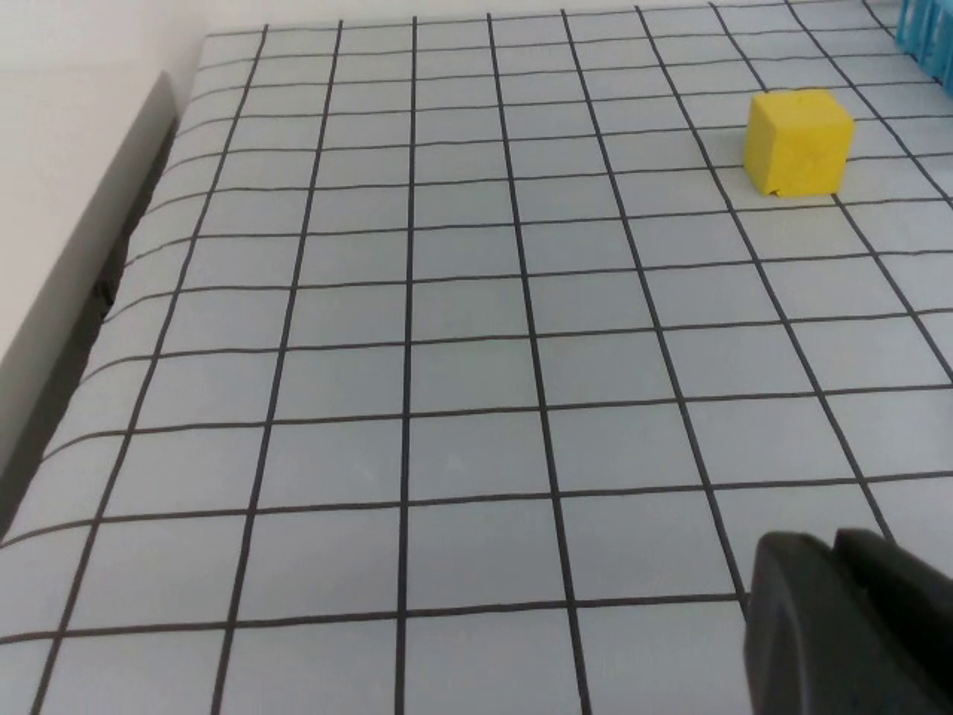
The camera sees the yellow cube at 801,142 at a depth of 43.4 centimeters.
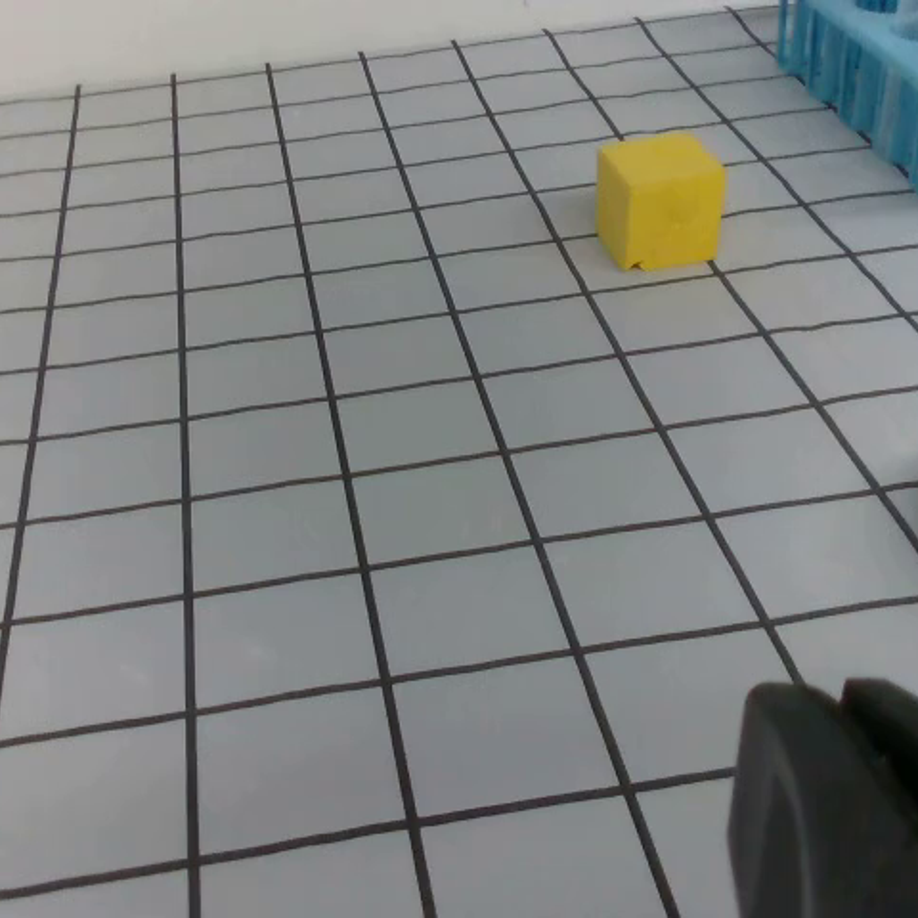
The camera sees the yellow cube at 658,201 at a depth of 44.4 centimeters.
